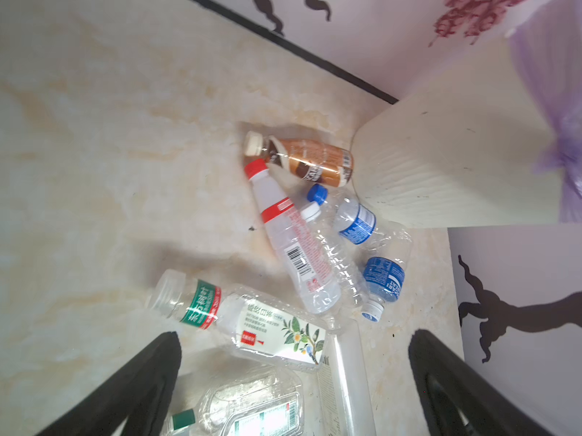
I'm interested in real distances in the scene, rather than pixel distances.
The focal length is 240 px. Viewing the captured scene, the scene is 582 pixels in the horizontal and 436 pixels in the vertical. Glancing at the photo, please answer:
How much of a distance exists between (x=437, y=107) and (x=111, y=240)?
41.9cm

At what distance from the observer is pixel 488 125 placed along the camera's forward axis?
270 mm

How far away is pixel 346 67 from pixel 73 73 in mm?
471

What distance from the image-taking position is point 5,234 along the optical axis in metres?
0.21

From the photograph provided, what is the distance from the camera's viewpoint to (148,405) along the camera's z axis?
83 mm

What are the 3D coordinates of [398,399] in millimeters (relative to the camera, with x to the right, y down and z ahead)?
(197, 311, 458)

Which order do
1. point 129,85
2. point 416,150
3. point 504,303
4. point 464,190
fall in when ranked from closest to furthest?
point 129,85, point 464,190, point 416,150, point 504,303

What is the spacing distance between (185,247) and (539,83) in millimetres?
402

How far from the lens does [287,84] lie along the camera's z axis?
40.2 centimetres

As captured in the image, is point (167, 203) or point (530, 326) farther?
point (530, 326)

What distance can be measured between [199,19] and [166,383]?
0.40 metres

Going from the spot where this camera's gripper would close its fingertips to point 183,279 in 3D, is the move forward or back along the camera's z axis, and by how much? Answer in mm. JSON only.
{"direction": "forward", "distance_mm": 144}

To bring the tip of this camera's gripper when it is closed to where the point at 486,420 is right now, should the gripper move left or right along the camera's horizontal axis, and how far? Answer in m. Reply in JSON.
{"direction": "right", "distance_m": 0.048}

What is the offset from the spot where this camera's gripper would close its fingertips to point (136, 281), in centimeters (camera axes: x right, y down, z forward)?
(-16.0, 1.4, 16.0)

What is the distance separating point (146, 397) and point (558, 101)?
1.189ft

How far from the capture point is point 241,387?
30.3cm

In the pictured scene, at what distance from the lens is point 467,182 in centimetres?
30.8

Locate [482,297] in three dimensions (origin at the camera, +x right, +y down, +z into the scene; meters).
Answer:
(0.503, 0.195, 0.644)

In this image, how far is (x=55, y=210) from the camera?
0.746ft

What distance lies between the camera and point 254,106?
1.181 ft

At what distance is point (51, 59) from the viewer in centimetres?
23.6

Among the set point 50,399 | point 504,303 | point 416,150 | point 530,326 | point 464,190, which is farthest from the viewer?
point 504,303

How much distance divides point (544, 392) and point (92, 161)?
3.006ft

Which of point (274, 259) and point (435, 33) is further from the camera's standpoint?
point (435, 33)

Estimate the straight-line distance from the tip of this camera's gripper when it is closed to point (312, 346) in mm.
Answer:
221

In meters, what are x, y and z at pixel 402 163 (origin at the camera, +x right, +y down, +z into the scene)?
(0.171, -0.079, 0.367)
